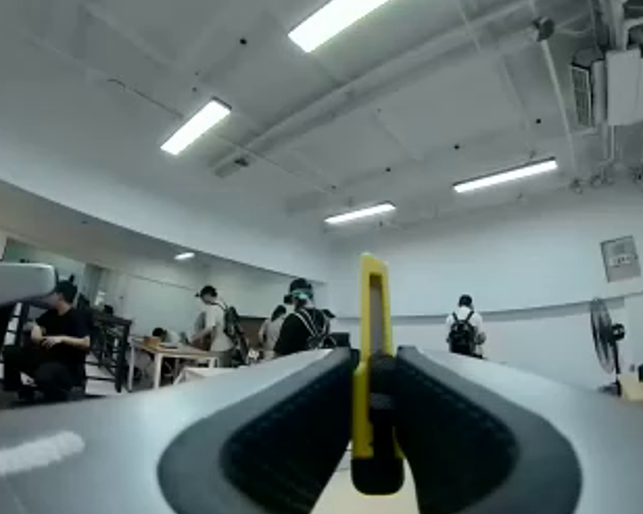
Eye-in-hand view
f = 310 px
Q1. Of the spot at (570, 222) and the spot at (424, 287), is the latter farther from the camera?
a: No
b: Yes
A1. b: Yes

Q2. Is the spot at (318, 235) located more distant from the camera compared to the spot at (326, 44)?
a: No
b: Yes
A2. b: Yes

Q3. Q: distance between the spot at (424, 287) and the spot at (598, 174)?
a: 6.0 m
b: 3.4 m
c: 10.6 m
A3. b: 3.4 m

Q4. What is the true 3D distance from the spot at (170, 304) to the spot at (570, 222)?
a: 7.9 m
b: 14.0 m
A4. a: 7.9 m

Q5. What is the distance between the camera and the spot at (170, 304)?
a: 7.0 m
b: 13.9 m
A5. a: 7.0 m

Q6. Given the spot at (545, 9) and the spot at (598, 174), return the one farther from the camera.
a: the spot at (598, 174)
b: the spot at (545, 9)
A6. a: the spot at (598, 174)

